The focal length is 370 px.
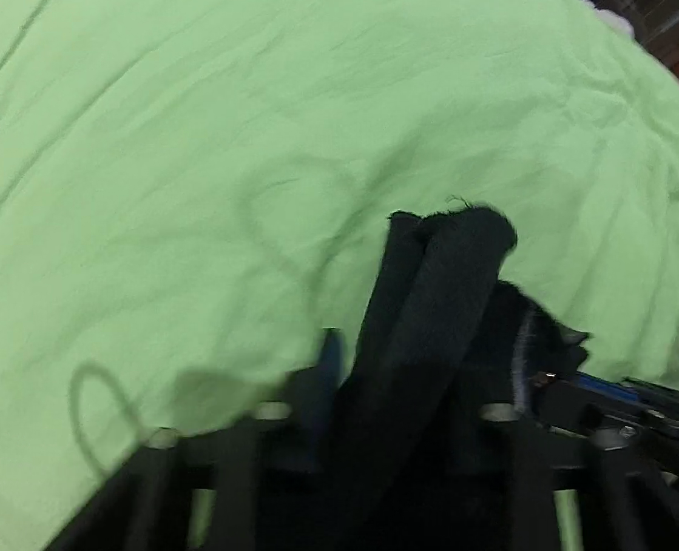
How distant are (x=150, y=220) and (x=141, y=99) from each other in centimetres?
5.5

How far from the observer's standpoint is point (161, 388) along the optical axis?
0.116m

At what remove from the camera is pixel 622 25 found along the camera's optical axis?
2.290 ft

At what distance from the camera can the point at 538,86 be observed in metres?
0.206

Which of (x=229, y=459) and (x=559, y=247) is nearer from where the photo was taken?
(x=229, y=459)

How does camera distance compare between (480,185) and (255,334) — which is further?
(480,185)

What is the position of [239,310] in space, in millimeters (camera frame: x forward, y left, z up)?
(128, 35, -13)

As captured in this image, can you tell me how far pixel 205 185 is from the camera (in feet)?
0.437

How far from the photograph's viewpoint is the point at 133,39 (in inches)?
5.10

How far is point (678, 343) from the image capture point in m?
0.173

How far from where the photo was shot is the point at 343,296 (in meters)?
0.139

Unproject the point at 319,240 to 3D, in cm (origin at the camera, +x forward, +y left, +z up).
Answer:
(14.1, 0.8, 1.3)

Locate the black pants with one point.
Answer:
(428, 297)

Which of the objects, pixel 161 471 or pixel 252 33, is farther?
pixel 252 33

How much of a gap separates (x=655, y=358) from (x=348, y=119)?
0.237 meters

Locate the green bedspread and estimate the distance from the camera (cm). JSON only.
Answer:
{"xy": [209, 79], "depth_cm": 14.0}

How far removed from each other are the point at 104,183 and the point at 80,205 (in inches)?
0.52

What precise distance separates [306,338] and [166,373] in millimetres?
53

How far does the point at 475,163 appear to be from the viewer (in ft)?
0.564
